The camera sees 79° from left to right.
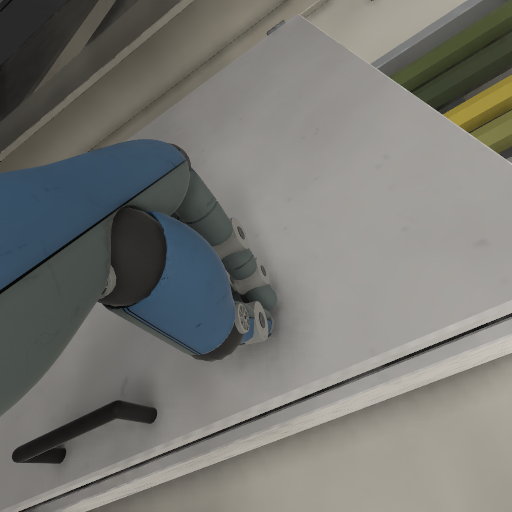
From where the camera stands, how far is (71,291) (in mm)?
84

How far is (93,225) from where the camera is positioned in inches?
3.78

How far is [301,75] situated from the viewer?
0.475 m

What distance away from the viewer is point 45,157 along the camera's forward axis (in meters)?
1.276

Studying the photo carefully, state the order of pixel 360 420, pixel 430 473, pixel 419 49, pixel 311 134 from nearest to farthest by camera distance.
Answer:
pixel 311 134 → pixel 430 473 → pixel 360 420 → pixel 419 49

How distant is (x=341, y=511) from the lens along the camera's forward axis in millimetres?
455

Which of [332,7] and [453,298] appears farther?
[332,7]

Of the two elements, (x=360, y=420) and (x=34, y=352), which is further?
(x=360, y=420)

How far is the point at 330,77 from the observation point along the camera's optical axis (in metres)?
0.433

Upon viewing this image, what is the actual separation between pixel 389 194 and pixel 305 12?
1030 mm

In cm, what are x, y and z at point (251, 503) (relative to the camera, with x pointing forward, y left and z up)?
(51.3, 0.7, -41.2)

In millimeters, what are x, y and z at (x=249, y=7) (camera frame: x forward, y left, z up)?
(1062, 22, 855)

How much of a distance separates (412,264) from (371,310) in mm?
48

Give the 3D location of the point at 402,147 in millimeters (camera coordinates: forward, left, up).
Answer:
(305, -145, 107)

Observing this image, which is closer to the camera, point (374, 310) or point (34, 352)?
point (34, 352)

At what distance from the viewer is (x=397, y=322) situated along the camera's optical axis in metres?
0.224

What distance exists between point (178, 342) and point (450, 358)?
269mm

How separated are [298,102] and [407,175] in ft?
0.742

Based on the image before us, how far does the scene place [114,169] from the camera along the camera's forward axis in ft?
0.392

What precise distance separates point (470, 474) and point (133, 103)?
1414 millimetres

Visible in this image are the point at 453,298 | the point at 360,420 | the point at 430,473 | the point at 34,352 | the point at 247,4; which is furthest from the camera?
the point at 247,4

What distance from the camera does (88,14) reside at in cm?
191.3

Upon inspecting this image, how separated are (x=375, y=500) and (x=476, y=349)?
0.310m
